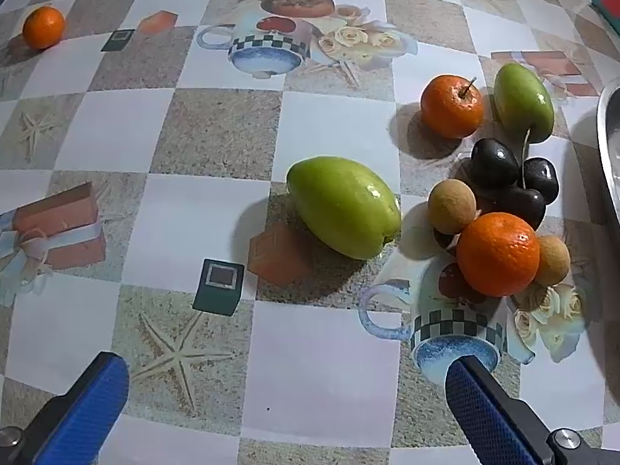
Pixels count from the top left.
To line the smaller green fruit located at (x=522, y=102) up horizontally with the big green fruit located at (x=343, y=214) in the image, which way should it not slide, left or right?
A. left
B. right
B
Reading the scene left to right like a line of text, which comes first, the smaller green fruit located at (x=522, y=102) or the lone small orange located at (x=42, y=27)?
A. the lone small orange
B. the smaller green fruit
A
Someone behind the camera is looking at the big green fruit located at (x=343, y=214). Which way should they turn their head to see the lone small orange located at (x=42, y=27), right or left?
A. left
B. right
A
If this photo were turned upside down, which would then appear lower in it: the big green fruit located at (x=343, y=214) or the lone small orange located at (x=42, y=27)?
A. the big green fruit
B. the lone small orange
B
